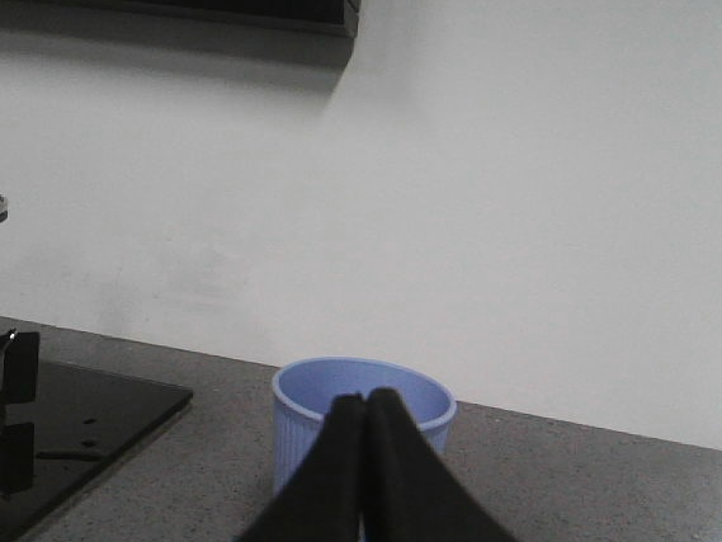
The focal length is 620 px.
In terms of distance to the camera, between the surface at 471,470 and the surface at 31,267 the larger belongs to the surface at 31,267.
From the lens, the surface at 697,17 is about 484 mm away.
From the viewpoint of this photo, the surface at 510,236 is 547 mm away.
